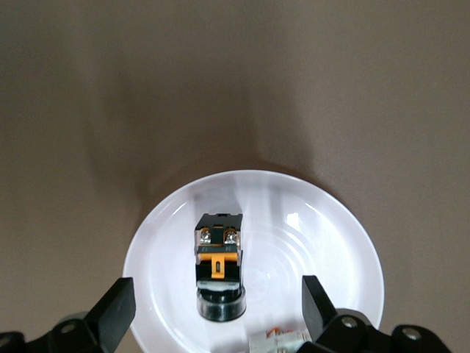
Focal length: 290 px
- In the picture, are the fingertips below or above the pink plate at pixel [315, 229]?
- below
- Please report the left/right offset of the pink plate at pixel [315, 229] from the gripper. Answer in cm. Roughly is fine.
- 7 cm to the right
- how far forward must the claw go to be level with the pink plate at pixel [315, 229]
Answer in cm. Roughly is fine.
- 4 cm
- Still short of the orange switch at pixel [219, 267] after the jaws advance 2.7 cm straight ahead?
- nope
